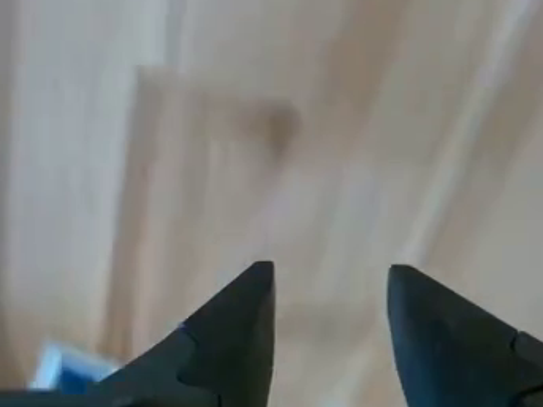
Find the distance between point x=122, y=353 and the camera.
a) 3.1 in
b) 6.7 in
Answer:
b
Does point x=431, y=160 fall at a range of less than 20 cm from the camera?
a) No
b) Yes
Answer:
b
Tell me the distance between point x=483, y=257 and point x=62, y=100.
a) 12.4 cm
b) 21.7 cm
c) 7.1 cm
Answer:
a
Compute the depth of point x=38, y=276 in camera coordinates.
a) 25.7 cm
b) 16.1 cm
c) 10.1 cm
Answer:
b
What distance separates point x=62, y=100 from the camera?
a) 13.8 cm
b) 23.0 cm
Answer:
a
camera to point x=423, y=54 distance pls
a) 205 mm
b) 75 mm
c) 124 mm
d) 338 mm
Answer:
c
